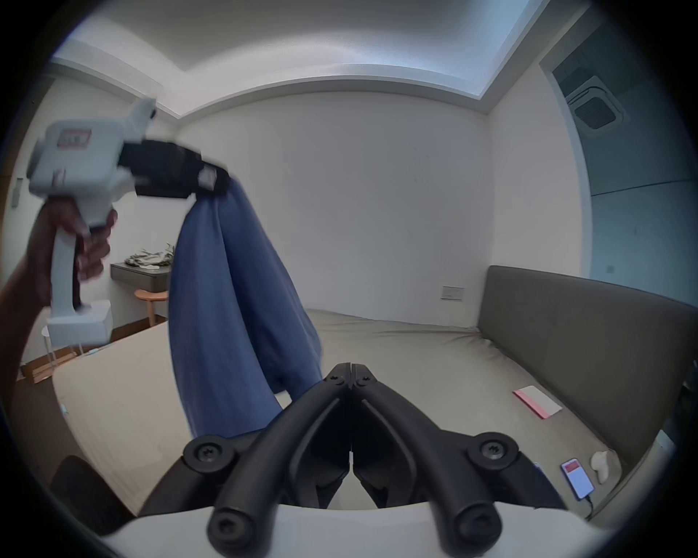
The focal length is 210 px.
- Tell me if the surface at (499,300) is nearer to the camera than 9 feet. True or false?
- true
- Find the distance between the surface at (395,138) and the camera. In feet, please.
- 4.3 feet
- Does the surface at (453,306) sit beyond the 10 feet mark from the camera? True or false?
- false
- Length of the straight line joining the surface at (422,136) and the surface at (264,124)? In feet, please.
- 4.4 feet
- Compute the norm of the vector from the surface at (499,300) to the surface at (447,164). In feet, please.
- 3.4 feet
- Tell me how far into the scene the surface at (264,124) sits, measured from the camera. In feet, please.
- 4.5 feet
